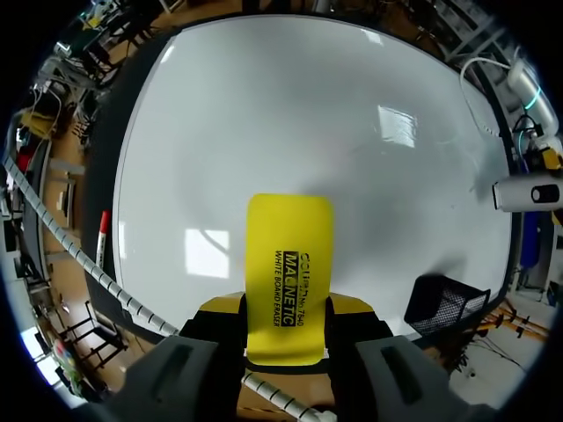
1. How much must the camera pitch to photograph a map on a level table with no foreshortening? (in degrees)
~2°
